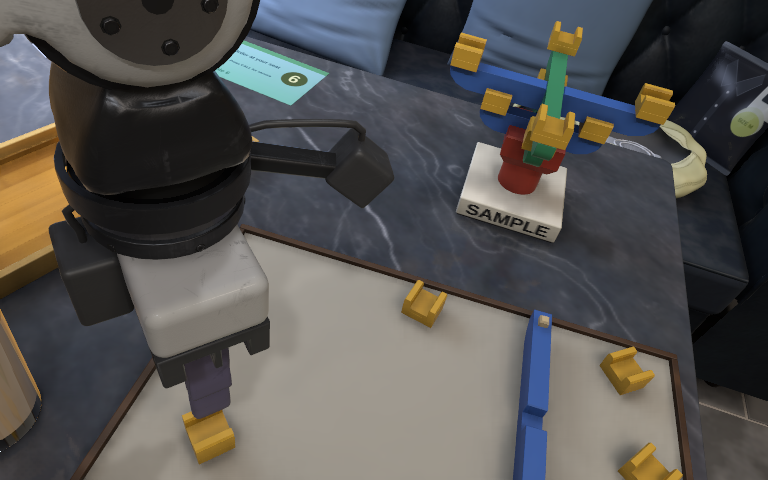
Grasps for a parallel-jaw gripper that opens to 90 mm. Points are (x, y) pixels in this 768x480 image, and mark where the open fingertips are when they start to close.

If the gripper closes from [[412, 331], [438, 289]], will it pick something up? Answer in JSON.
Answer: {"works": true}

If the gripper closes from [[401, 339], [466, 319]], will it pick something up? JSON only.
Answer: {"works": false, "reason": "slips"}

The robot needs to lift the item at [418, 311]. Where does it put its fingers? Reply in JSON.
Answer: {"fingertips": [[397, 294], [449, 321]]}

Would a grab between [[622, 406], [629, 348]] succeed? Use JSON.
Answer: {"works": true}

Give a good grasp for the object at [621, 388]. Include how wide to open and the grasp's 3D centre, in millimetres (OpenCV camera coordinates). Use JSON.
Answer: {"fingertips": [[601, 381], [645, 367]], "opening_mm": 49, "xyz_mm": [206, 115, 474]}

